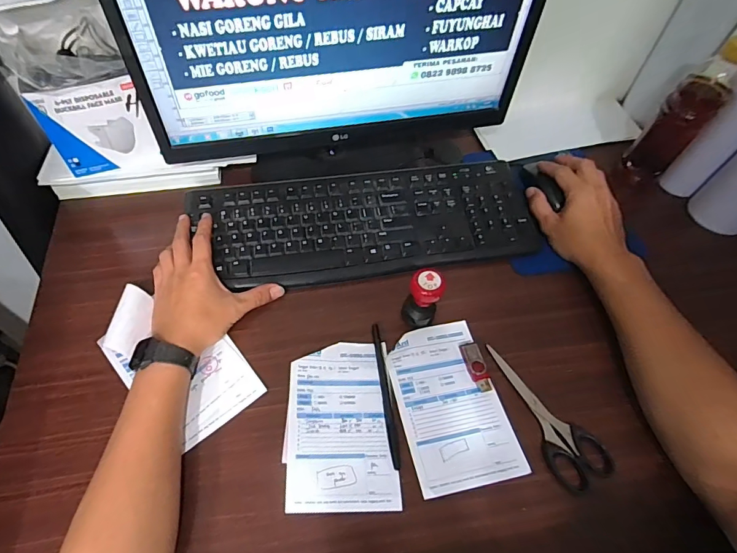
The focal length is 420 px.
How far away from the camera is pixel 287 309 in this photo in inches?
19.16

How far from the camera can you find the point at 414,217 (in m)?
0.544

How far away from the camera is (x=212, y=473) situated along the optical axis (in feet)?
1.274

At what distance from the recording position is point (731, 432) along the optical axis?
38.3 cm

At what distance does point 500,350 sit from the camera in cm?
48.1

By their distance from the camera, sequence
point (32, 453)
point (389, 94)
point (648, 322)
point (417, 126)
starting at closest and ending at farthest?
1. point (32, 453)
2. point (648, 322)
3. point (389, 94)
4. point (417, 126)

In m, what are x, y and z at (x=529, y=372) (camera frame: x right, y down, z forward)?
(0.168, 0.102, 0.468)

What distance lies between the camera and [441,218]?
54.8cm

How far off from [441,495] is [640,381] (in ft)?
0.761

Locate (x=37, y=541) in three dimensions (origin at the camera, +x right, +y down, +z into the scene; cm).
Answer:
(-28.9, 23.1, 33.8)

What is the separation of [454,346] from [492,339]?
0.152 ft

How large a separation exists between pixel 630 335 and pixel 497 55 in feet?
1.113

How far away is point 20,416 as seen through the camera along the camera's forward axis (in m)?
0.389

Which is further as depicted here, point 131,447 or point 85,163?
point 85,163

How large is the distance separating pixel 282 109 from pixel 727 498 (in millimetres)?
550

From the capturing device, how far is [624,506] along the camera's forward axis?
40.5 centimetres

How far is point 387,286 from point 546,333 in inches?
7.31

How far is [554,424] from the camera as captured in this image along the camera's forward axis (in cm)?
43.5

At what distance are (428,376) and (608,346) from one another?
0.199 m

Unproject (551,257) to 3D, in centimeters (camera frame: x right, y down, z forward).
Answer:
(22.2, -2.4, 54.1)

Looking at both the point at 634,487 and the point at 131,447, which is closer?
the point at 131,447

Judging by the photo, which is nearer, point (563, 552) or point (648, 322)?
point (563, 552)

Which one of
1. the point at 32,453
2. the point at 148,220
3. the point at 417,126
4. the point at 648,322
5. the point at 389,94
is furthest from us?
the point at 417,126
